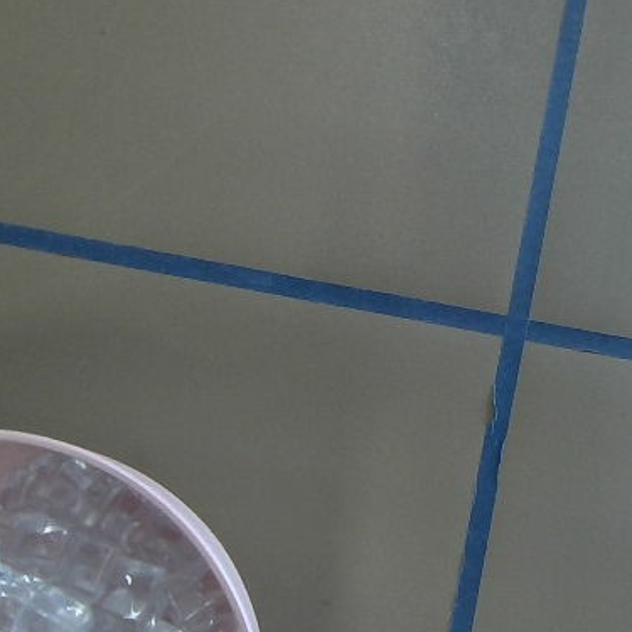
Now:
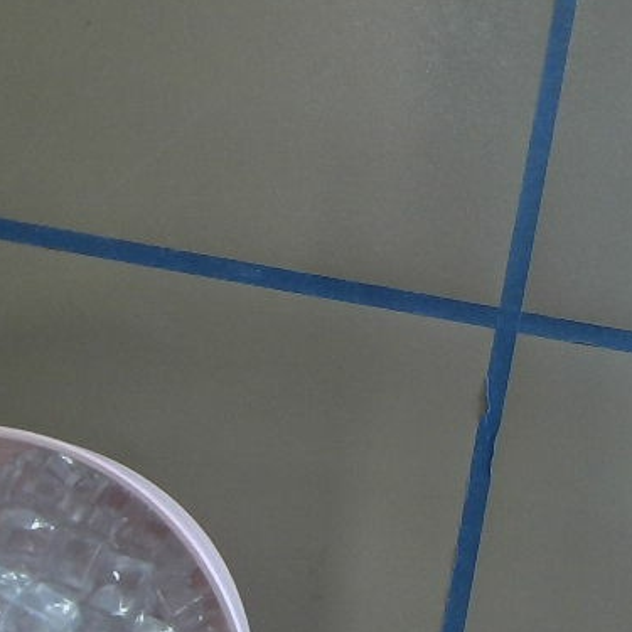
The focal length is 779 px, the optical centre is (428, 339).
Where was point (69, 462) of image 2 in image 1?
[83, 467]
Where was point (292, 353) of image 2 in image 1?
[302, 359]
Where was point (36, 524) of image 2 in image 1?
[48, 529]
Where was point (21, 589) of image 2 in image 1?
[34, 592]
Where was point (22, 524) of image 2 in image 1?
[35, 528]
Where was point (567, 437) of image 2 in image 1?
[573, 444]
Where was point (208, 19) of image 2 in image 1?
[220, 29]
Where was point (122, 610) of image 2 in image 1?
[134, 614]
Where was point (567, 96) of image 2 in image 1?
[574, 107]
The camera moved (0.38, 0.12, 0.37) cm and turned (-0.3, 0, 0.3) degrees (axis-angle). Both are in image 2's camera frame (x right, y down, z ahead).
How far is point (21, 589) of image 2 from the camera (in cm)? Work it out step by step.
Match in image 1: (34, 592)
Lens distortion: small
Corrected for the turn = (34, 592) rotated by (0.3, 0, -0.3) degrees = (36, 590)
Parallax in x = 36 - 21 = 15 px
Pixels from centre = 36 - 428 = -392 px
Depth = (focal length * move right - pixels from centre * move ahead) / parallax = (779 * 0.38 - (-392) * 0.37) / 15 = (296.02 - (-145.04)) / 15 = 441.06 / 15 = 29.4 cm
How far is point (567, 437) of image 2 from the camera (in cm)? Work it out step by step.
Match in image 1: (573, 444)
Lens distortion: small
Corrected for the turn = (573, 444) rotated by (0.3, 0, -0.3) degrees = (573, 439)
Parallax in x = 573 - 567 = 6 px, too small to triangulate
Estimated depth: about 35.9 cm
